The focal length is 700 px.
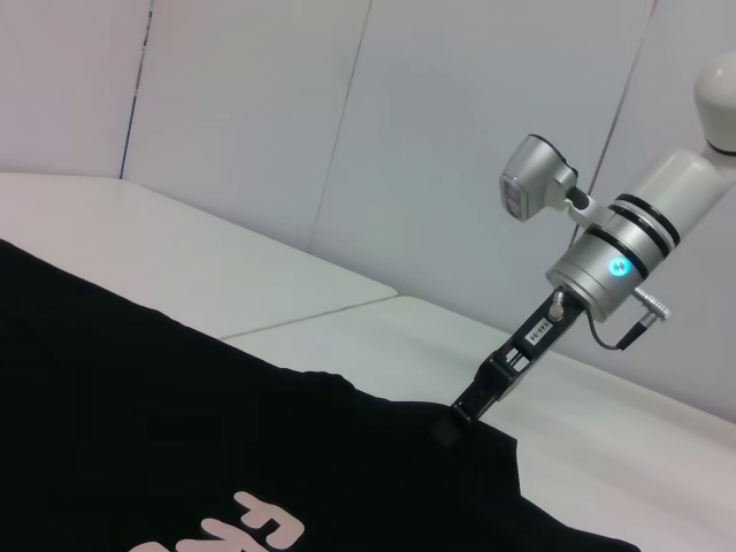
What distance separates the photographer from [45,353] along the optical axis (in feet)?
1.663

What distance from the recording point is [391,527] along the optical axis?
41.0 cm

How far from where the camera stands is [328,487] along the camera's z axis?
0.433 metres

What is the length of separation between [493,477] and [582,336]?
1.366 ft

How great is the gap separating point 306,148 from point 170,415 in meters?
0.595

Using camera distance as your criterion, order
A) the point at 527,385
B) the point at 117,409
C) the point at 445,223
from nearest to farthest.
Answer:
the point at 117,409 → the point at 527,385 → the point at 445,223

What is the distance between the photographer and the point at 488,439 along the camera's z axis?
0.550 metres

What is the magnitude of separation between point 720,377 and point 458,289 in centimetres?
32.1

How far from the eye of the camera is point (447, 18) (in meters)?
0.889

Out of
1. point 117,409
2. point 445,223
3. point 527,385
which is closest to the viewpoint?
point 117,409

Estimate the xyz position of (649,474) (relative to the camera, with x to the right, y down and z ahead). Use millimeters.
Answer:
(239, 162, 586)

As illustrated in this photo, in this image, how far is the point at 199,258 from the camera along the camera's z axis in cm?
84.0

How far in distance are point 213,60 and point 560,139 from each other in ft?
1.694

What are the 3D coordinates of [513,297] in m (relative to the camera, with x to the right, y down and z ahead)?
(0.196, 0.023, 0.896)

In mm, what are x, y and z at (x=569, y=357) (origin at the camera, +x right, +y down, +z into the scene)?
(257, 96, 865)

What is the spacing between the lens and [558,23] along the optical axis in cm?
83.7

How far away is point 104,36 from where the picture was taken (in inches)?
39.33

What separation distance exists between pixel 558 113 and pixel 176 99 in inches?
22.29

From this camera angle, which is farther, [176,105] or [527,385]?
[176,105]

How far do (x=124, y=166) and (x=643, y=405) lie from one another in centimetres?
83.1

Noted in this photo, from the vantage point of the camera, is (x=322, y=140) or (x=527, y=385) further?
(x=322, y=140)

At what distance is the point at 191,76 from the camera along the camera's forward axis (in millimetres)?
1053
